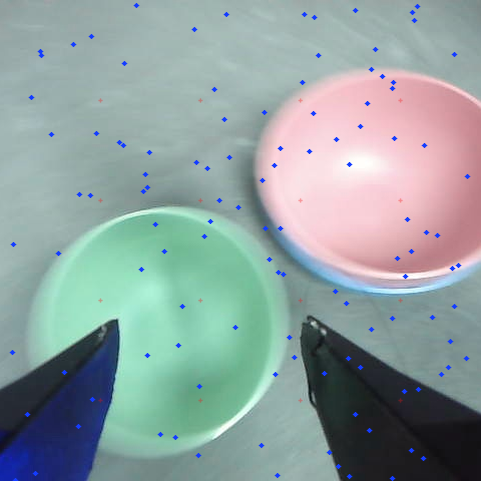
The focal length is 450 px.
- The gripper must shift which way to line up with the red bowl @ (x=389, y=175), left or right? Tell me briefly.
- Right for the red bowl @ (x=389, y=175).
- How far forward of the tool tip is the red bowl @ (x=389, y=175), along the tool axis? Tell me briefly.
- Looks like 253 millimetres.
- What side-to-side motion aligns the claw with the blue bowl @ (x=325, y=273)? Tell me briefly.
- My estimate is 77 millimetres to the right.
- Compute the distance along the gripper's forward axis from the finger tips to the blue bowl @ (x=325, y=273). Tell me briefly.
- About 182 millimetres.
